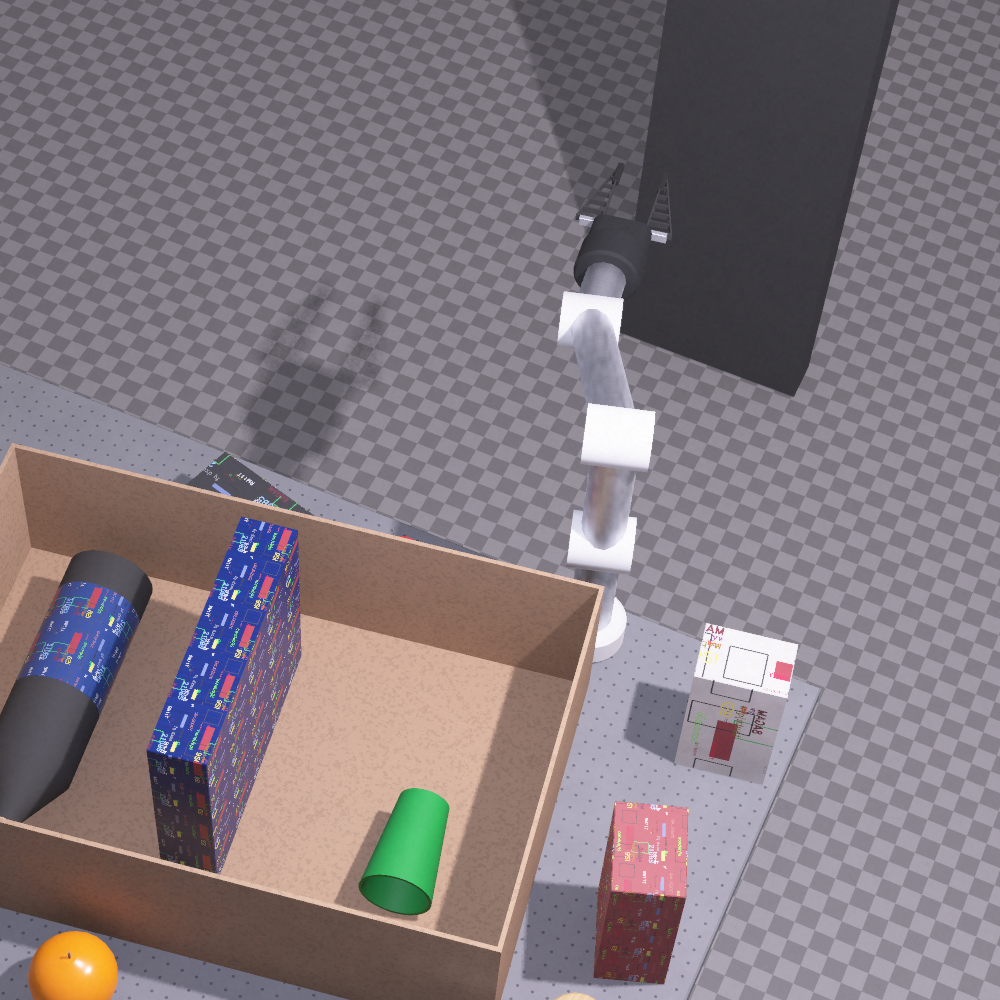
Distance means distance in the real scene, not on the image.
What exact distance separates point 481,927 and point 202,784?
1.035 ft

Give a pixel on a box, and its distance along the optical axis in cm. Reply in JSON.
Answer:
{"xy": [736, 703], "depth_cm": 225.6}

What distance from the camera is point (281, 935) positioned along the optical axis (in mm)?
2123

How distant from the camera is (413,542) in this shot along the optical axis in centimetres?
230.0

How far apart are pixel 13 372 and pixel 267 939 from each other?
2.591 feet

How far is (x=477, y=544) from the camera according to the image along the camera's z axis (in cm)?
354.6

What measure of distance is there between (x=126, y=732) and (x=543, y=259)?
1734mm

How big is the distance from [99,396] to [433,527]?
567 millimetres

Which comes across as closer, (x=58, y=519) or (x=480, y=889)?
(x=480, y=889)

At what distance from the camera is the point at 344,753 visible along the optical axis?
2346 mm

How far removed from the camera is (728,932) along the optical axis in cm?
318.2

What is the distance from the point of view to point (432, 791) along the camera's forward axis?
2326 millimetres

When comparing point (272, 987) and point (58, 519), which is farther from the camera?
point (58, 519)

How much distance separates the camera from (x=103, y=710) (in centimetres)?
236.0

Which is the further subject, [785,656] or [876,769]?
[876,769]

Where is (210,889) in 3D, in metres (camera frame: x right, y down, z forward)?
(-0.254, 0.341, 2.088)

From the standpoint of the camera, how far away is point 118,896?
2.145 meters

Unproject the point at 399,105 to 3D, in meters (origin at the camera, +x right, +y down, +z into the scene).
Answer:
(-0.173, -0.679, 4.103)
